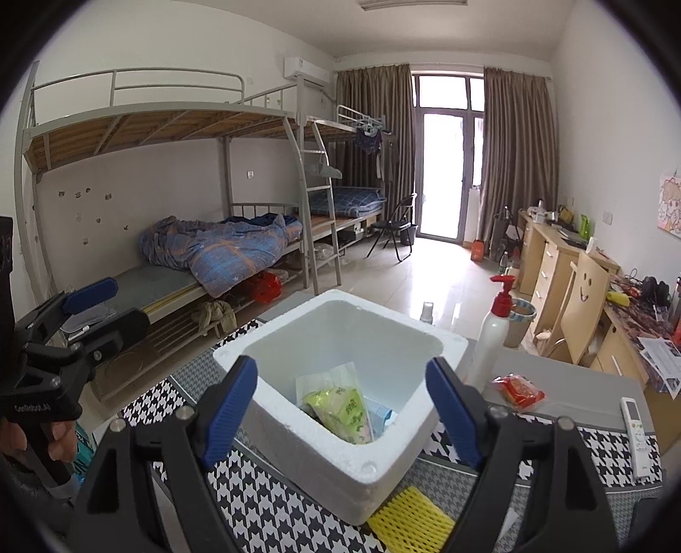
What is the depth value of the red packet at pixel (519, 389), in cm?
32.3
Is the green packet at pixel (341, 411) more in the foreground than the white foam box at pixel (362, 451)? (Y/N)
N
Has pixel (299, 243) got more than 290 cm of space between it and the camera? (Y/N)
N
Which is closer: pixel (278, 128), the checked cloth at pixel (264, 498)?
checked cloth at pixel (264, 498)
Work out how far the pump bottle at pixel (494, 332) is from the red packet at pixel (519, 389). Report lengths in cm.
14.1
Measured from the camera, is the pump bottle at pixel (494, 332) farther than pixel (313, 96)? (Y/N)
N
